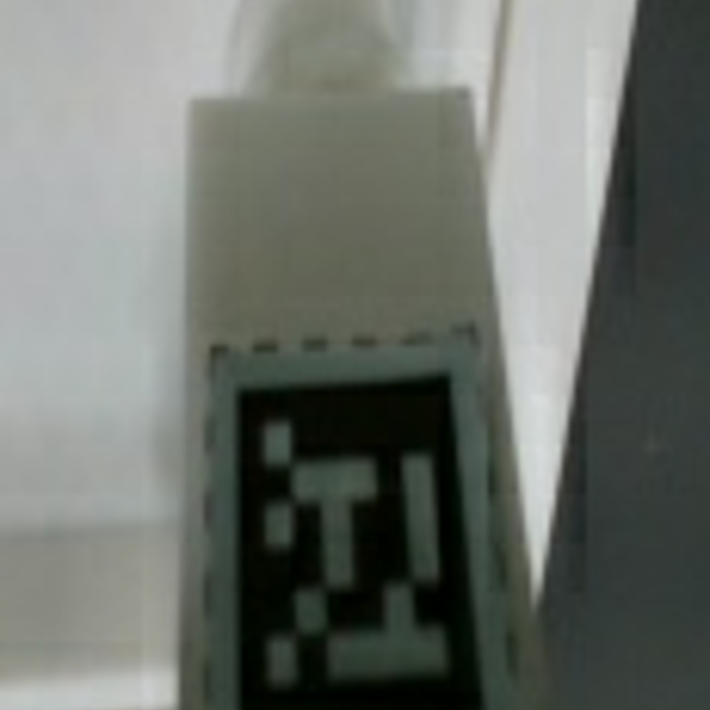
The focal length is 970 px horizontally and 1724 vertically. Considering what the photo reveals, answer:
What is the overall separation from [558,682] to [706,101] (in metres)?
0.096

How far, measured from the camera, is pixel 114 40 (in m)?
0.175

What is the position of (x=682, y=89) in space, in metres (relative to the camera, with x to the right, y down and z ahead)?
(0.066, -0.030, 0.203)

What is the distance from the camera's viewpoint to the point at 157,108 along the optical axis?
0.181 m

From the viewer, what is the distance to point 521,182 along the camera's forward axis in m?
0.174

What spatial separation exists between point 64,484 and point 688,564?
0.505 feet

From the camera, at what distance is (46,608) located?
19.9cm

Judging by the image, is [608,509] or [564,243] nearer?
[564,243]

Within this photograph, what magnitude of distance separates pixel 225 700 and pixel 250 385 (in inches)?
0.64

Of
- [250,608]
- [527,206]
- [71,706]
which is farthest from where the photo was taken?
[71,706]

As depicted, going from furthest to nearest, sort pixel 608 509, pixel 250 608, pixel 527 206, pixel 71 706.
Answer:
pixel 608 509
pixel 71 706
pixel 527 206
pixel 250 608

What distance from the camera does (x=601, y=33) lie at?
0.548ft

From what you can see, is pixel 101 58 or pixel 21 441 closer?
pixel 101 58

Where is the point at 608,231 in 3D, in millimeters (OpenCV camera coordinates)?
(54, -15, 211)

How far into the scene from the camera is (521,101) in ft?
0.557

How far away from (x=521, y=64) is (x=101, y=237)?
3.20 inches

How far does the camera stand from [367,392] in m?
0.083

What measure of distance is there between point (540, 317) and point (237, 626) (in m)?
0.115

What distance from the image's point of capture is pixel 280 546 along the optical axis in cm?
7.8

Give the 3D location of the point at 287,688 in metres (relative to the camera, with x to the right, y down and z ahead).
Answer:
(-0.005, 0.014, 0.074)

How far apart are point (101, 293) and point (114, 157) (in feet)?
0.058

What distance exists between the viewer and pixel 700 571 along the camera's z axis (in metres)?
0.253

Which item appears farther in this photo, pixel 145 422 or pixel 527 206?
pixel 145 422
